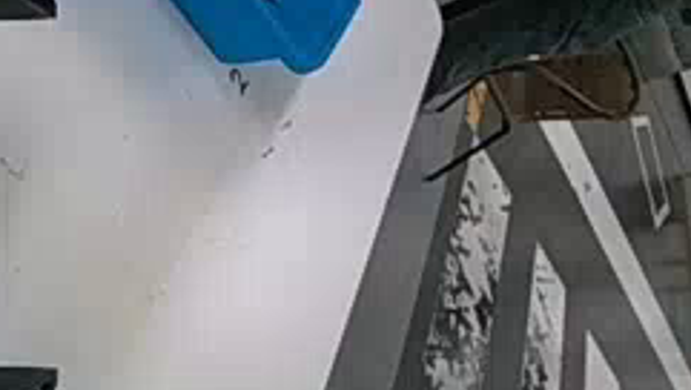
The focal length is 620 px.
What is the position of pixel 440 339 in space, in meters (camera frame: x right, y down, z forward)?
(0.321, 0.502, 2.206)

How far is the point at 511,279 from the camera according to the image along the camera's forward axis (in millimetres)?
2865

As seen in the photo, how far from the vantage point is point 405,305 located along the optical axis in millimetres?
2092

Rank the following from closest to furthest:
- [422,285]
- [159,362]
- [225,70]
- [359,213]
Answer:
[159,362]
[225,70]
[359,213]
[422,285]

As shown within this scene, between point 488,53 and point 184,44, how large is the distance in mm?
1114

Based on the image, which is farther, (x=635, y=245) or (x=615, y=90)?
(x=635, y=245)

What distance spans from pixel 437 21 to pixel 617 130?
5.231 metres

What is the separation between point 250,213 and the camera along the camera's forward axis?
43.4cm

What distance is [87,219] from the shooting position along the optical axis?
0.326 m

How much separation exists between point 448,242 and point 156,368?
7.041 ft

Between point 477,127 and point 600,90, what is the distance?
1.034 m

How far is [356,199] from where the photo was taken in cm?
55.3

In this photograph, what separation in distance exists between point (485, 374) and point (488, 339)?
0.144m

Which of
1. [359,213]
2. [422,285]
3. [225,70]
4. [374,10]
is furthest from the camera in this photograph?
[422,285]

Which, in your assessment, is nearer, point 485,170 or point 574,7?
point 574,7

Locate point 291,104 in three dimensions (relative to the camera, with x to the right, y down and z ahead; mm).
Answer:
(-45, -73, 502)

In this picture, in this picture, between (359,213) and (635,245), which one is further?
(635,245)

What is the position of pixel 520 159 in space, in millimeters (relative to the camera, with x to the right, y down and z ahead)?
(887, -186, 3302)

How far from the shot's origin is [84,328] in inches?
12.26

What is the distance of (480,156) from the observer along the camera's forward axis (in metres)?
2.872

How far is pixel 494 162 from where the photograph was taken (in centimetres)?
301.4

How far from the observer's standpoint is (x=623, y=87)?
194.4cm

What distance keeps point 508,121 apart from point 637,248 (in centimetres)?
356.4
